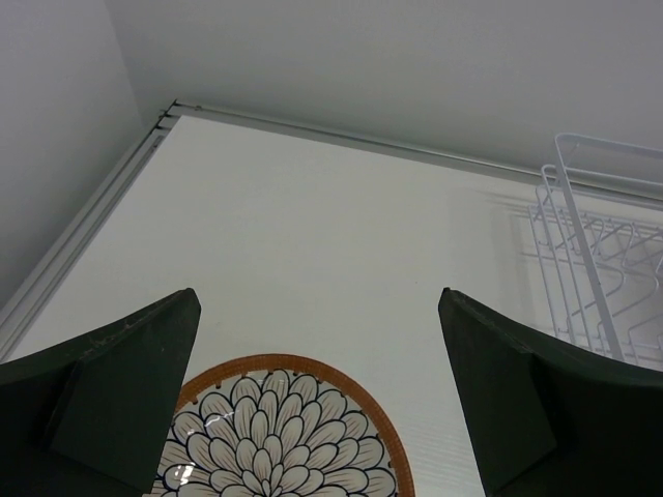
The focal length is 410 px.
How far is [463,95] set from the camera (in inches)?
21.60

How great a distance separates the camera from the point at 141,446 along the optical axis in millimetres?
103

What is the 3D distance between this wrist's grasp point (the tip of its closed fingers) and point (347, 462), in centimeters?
21.6

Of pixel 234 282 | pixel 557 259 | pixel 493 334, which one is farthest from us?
pixel 557 259

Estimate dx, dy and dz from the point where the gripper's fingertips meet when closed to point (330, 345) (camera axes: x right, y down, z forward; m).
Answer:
(0.003, 0.071, 0.228)

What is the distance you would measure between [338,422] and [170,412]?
225 mm

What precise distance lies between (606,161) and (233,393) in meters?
0.590

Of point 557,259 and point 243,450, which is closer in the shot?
point 243,450

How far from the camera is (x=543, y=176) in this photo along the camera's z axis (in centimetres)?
46.7

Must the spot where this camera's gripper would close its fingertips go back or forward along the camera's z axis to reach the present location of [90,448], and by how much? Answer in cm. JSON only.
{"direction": "back", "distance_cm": 6.7}

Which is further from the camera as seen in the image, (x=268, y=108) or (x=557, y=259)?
(x=268, y=108)

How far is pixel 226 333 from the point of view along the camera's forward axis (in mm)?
374

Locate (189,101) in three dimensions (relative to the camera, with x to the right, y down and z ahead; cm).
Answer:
(-22.6, -22.7, 62.3)

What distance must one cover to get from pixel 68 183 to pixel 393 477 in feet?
1.686

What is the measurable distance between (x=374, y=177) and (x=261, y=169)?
5.70 inches

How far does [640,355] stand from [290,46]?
54.3cm

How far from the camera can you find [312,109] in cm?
60.3

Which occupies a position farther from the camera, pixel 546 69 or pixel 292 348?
pixel 546 69

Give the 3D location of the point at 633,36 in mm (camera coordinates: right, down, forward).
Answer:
(343, -244, 463)

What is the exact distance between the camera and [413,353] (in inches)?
15.00

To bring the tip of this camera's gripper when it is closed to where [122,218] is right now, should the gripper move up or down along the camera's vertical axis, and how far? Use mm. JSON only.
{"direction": "up", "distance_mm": 51}

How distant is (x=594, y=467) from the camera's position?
64 mm

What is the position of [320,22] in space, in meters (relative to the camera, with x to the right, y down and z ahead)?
(-0.019, -0.285, 0.507)

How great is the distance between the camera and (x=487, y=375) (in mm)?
102

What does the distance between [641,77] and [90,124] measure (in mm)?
708

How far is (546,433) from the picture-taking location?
0.074m

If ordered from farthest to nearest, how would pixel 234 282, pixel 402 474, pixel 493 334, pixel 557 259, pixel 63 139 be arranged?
pixel 63 139 → pixel 557 259 → pixel 234 282 → pixel 402 474 → pixel 493 334
